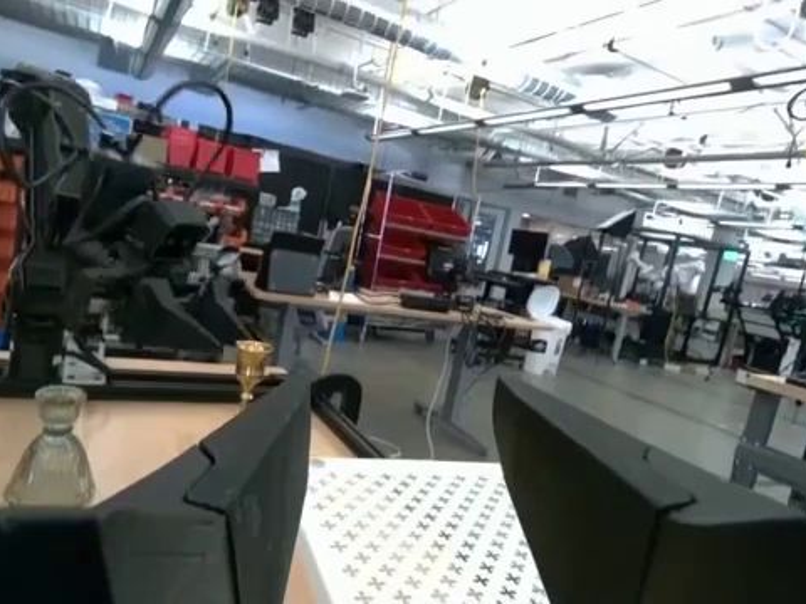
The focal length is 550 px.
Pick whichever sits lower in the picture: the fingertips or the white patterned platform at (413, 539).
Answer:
The white patterned platform at (413, 539)
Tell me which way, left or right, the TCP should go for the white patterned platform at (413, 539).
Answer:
Right
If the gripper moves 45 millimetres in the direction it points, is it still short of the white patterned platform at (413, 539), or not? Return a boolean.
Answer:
True
